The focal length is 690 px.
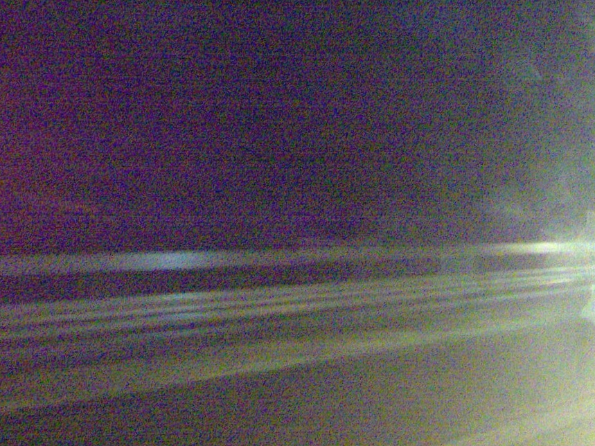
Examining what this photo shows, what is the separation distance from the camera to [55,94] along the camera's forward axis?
1269cm

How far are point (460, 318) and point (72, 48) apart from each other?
814 centimetres

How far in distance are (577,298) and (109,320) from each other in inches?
327

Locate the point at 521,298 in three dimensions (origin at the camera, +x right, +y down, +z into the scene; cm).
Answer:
(392, 127, 1162)

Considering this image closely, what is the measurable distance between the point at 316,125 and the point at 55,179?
588cm

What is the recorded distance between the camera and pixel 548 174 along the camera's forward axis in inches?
744

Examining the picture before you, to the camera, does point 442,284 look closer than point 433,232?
Yes

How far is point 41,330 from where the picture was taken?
6.42 meters

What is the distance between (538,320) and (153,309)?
227 inches

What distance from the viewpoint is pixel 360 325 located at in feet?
29.6

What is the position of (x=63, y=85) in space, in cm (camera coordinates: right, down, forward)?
(-393, -226, 1228)

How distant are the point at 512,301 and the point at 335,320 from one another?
12.5 ft

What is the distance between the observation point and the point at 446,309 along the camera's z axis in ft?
34.4

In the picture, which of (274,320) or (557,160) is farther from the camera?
(557,160)

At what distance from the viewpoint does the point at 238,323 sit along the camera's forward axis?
26.0 feet

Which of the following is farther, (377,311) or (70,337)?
(377,311)

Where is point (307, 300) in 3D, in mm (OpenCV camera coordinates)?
(135, 872, 8089)

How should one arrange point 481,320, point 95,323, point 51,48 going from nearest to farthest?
1. point 95,323
2. point 481,320
3. point 51,48

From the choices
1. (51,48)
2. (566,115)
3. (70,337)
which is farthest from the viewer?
(566,115)

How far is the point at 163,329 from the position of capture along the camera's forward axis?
865 cm

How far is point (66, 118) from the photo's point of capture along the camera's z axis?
46.7ft

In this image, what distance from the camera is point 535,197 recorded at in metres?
16.9

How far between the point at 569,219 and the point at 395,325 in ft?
36.9
